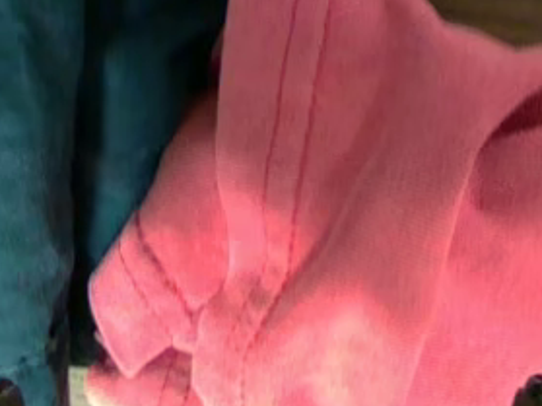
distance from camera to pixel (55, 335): 129 millimeters
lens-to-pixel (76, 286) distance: 143 millimeters
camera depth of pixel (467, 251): 124 millimeters
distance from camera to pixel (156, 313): 134 millimeters
